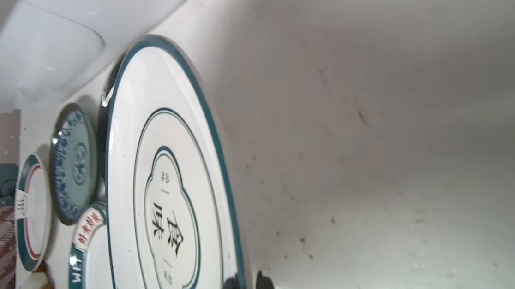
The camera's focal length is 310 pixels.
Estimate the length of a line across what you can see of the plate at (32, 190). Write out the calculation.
Actual size ≈ 18.0 cm
Edge pixels: (29, 154), (36, 268)
Size in pixels = √((36 - 29)² + (268 - 154)²) = 114 px
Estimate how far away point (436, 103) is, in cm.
14.8
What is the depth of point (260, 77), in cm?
22.1
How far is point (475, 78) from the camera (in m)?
0.139
